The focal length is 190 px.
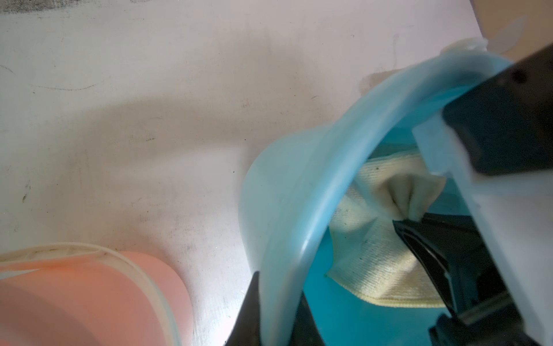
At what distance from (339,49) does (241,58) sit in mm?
170

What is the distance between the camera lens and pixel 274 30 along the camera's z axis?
0.322 meters

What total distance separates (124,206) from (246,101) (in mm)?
218

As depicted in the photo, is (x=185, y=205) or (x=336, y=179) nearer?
(x=336, y=179)

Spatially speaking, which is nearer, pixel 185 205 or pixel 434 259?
pixel 434 259

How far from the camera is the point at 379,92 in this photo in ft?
0.225

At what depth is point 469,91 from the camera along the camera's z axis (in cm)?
7.1

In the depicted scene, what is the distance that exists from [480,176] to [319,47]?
1.079ft

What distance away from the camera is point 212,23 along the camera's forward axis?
0.309m

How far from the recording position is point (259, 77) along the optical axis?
0.308 meters

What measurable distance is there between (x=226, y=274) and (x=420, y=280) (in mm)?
222

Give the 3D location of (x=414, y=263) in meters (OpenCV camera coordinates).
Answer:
(0.127, 0.078, 0.176)

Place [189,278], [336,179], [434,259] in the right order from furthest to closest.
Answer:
[189,278] > [434,259] > [336,179]

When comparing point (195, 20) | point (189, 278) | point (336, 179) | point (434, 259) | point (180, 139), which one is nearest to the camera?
point (336, 179)

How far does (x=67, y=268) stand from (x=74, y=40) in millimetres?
310

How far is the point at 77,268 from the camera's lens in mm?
144

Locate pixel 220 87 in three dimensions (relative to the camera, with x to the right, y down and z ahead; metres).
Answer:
(-0.085, -0.122, 0.298)

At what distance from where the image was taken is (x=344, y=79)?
0.328 metres

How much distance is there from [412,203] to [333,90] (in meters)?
0.216

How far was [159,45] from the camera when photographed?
0.962ft

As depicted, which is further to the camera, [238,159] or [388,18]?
[388,18]

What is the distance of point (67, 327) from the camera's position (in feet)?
0.304

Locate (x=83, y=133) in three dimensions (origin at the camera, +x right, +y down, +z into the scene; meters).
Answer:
(-0.262, -0.049, 0.263)
